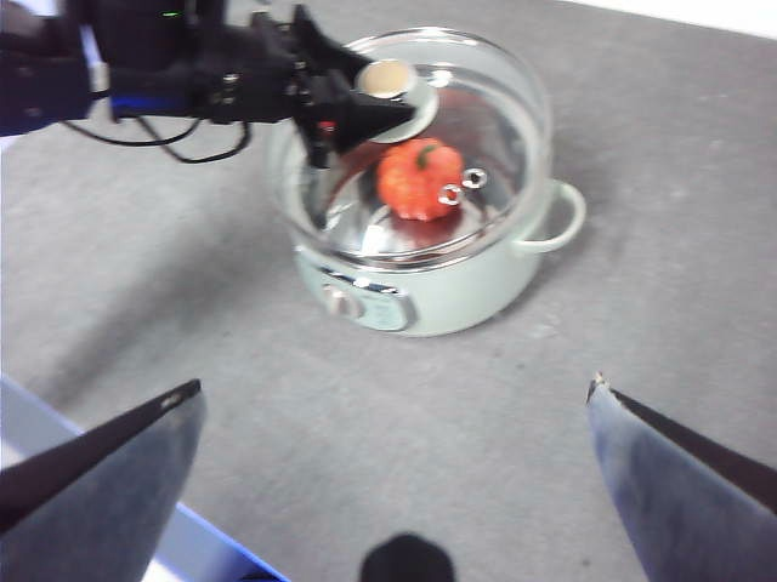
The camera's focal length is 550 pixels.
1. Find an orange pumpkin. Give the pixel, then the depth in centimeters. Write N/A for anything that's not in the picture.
(415, 182), 50.6 cm
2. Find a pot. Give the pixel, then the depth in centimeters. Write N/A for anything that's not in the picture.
(486, 285), 46.0 cm
